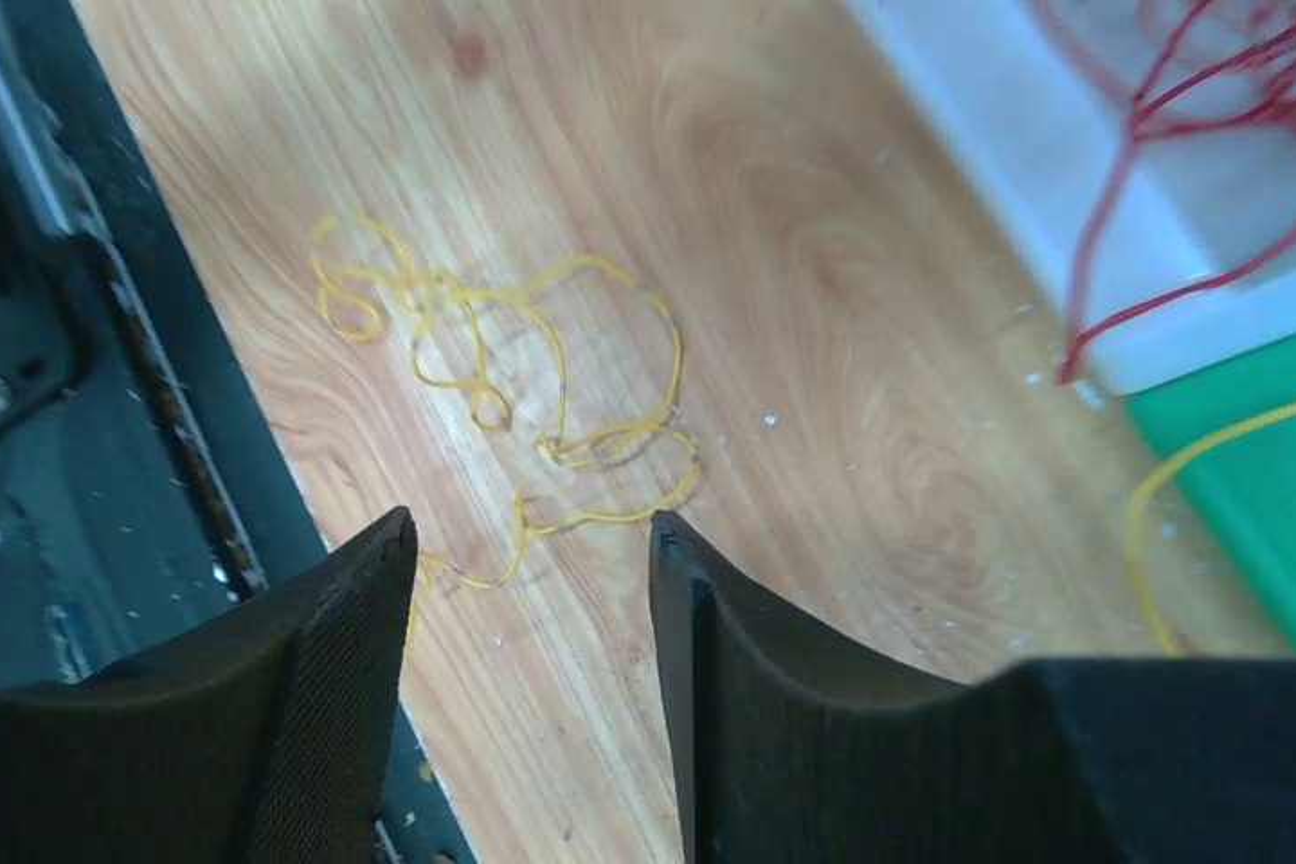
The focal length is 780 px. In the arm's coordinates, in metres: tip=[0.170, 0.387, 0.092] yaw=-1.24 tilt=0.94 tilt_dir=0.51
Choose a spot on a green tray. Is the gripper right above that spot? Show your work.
Green tray: pixel (1259, 485)
Going straight down, the gripper lands at: (608, 508)
Offset right in the picture ≈ 0.139 m
Offset up in the picture ≈ 0.009 m
Picture right, in the arm's axes = (cos(yaw), sin(yaw)) = (cos(-1.24), sin(-1.24)) = (0.325, -0.946)
Picture up, in the arm's axes = (-sin(yaw), cos(yaw)) = (0.946, 0.325)
Move = offset right * picture right + offset up * picture up = 0.139 * (0.325, -0.946) + 0.009 * (0.946, 0.325) = (0.054, -0.129) m
New position = tip + move = (0.170, 0.387) + (0.054, -0.129) = (0.224, 0.258) m
Distance to move = sqrt(0.054^2 + (-0.129)^2) = 0.140 m
Lined up (within 0.02 m)? 0.140 >= 0.02, so no
